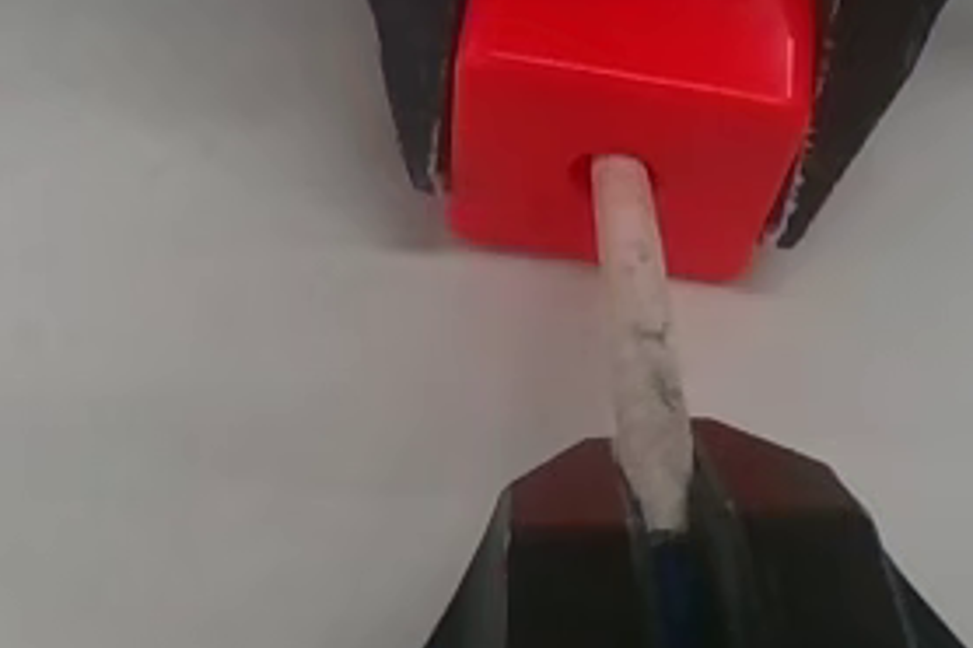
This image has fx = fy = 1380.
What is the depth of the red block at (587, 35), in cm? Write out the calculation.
Physical span ≈ 2.9 cm
Edges: (467, 15), (812, 73)
Apparent span = √((812 − 467)² + (73 − 15)²) = 350 px
Depth = focal length × physical span ÷ apparent span = 1380 × 2.9 ÷ 350 = 11.4 cm
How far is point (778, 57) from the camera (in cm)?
11.2
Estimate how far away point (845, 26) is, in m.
0.113
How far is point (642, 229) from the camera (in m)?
0.114
